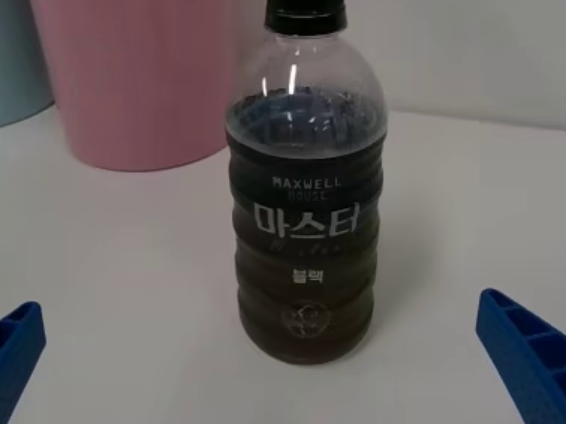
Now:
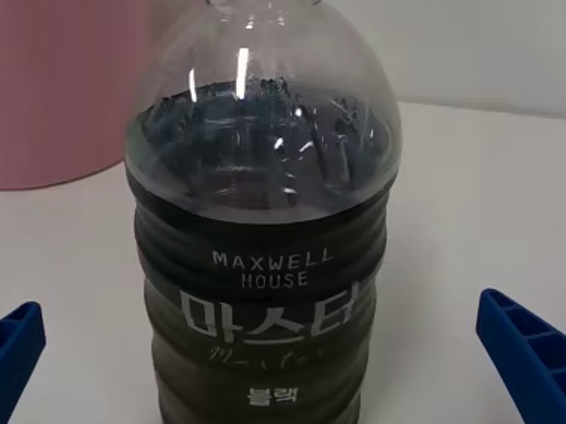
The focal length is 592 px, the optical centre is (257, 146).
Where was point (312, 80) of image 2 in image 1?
[330, 83]
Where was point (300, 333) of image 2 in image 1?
[323, 232]
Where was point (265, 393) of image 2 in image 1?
[303, 273]
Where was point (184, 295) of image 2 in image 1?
[256, 206]
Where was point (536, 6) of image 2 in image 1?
[551, 34]
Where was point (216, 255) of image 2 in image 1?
[274, 179]
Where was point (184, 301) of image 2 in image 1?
[256, 210]
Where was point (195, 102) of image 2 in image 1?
[265, 97]
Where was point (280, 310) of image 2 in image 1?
[311, 214]
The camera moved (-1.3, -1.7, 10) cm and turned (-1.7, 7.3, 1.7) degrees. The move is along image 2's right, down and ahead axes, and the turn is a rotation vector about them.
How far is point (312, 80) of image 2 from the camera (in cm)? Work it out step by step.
Same point in image 1: (330, 83)
Lens distortion: small
Without the rotation = (330, 83) rotated by (1.7, -7.3, -1.7) degrees = (252, 65)
Disparity in x = 252 − 312 = -60 px
Pixels from centre = 252 − 257 = -5 px
Depth = (focal length × move right − pixels from centre × move ahead) / disparity = (592 × (-1.3) − (-5) × 10) / (-60) = (-769.6 − (-50)) / (-60) = -719.6 / (-60) = 12.0 cm
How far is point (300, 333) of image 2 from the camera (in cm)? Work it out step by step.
Same point in image 1: (323, 232)
Lens distortion: small
Without the rotation = (323, 232) rotated by (1.7, -7.3, -1.7) degrees = (249, 213)
Disparity in y = 213 − 333 = -120 px
Pixels from centre = 213 − 146 = 67 px
Depth = (focal length × move down − pixels from centre × move ahead) / disparity = (592 × (-1.7) − 67 × 10) / (-120) = (-1006.4 − 670) / (-120) = -1676.4 / (-120) = 14.0 cm
